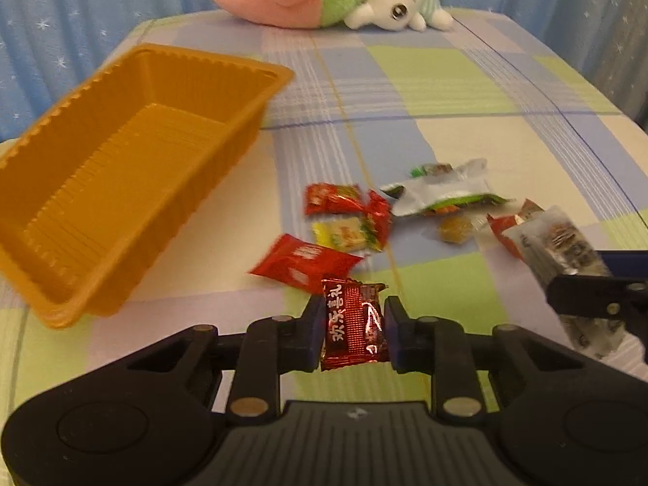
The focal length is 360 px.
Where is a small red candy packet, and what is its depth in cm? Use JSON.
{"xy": [296, 263], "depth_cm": 22.0}
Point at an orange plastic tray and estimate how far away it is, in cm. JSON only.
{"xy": [77, 211], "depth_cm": 25.9}
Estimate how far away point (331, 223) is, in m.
0.267
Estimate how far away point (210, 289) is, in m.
0.232
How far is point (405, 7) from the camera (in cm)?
50.0
